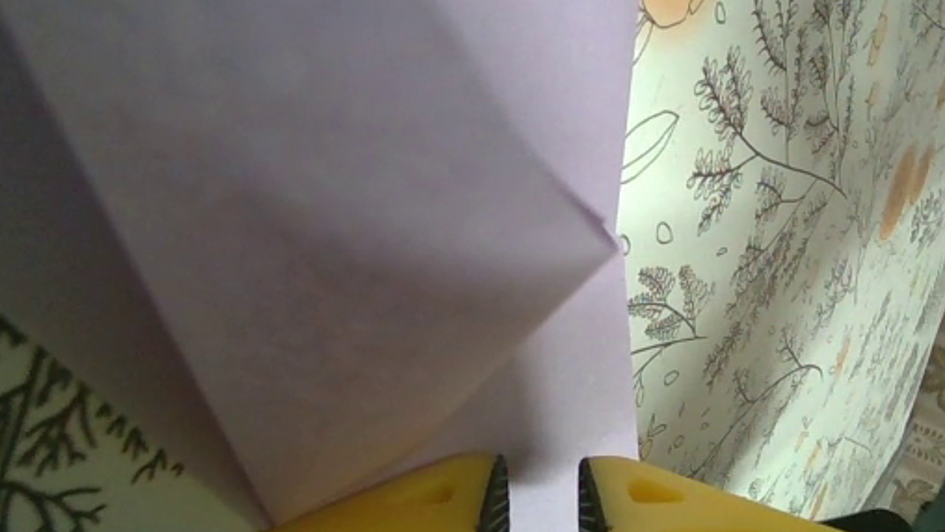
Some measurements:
tool tip to the paper at <300, 108>, in tool frame
0.8 inches to the left; 2.1 inches up; 0.4 inches back
